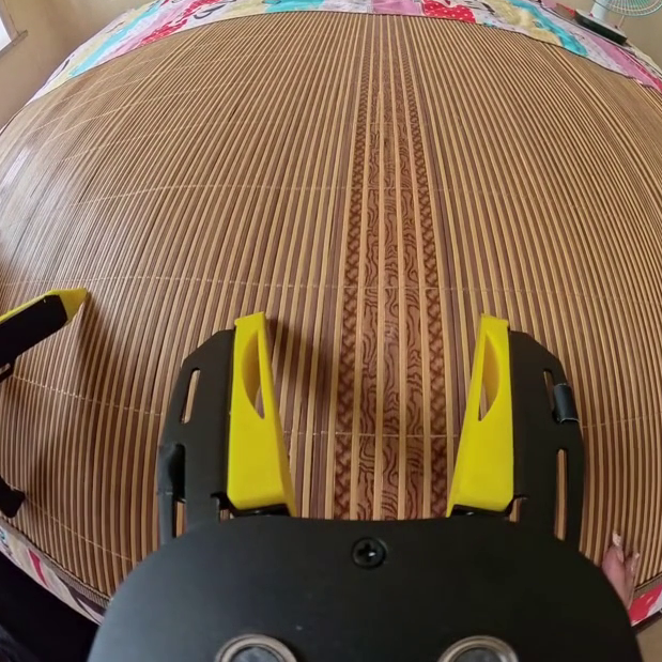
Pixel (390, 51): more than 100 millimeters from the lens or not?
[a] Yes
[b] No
a
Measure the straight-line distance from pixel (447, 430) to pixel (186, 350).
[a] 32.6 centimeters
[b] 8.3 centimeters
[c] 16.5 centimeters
c
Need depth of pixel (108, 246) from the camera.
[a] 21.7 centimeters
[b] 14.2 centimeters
a
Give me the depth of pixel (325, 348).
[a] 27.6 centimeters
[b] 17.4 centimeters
b
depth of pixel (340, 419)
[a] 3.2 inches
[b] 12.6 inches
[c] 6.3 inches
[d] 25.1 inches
c
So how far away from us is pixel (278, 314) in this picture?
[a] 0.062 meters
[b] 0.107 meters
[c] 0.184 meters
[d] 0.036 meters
c
